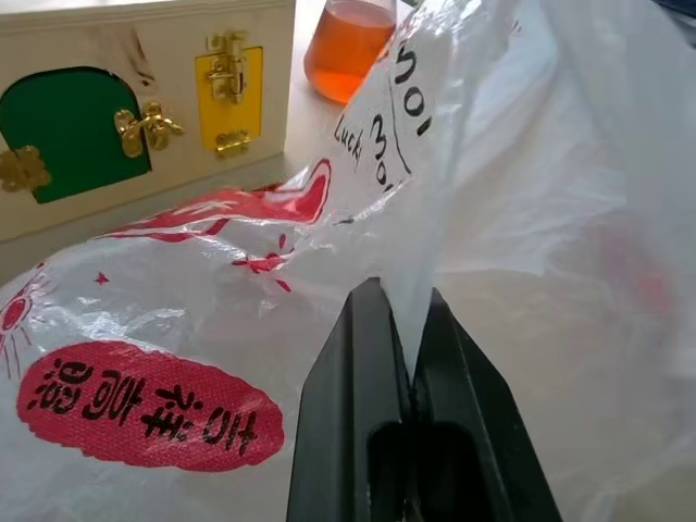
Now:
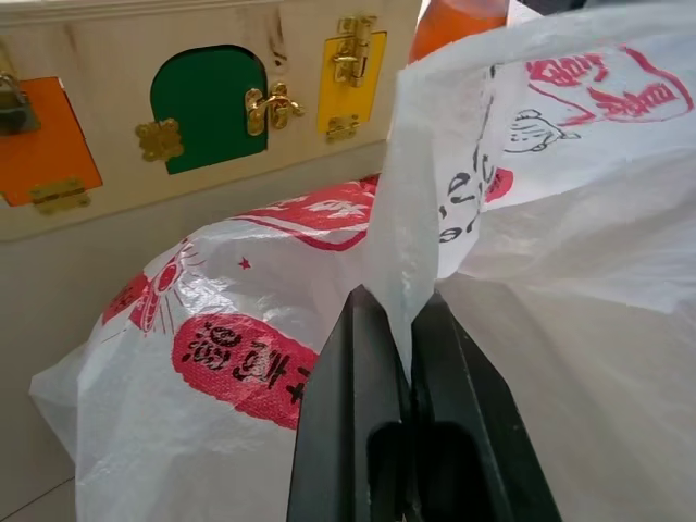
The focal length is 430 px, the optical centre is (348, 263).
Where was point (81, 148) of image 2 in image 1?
out of view
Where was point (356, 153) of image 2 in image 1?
[251, 168]
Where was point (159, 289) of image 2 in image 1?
[4, 328]
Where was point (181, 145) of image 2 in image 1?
[46, 172]
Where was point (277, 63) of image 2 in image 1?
[145, 83]
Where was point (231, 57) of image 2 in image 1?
[90, 79]
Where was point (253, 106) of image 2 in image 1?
[126, 127]
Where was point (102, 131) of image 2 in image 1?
out of view
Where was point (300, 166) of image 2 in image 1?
[192, 185]
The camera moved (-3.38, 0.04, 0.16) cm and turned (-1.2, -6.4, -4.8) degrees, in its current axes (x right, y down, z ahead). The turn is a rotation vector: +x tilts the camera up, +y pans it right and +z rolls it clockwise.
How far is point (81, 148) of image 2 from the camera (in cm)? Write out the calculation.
In image 1: out of view, so can't triangulate
Depth ~ 19.2 cm
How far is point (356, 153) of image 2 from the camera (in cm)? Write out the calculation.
In image 1: (251, 168)
Lens distortion: small
Without the rotation = (251, 168) rotated by (1.2, 6.4, 4.8) degrees = (309, 155)
Shift in x = 309 - 356 = -47 px
Pixels from centre = 309 - 348 = -39 px
Depth = (focal length * move right - pixels from centre * move ahead) / shift = (430 * (-3.38) - (-39) * 0.16) / (-47) = (-1453.4 - (-6.24)) / (-47) = -1447.16 / (-47) = 30.8 cm
